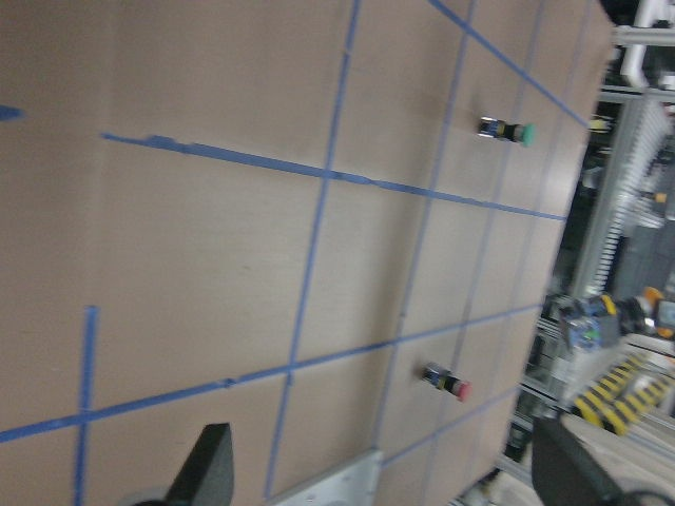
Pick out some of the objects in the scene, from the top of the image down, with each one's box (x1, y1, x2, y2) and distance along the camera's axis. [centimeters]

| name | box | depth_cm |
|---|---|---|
| small bottle with green cap | [479, 117, 536, 147] | 79.4 |
| small bottle with red cap | [423, 363, 471, 402] | 88.9 |

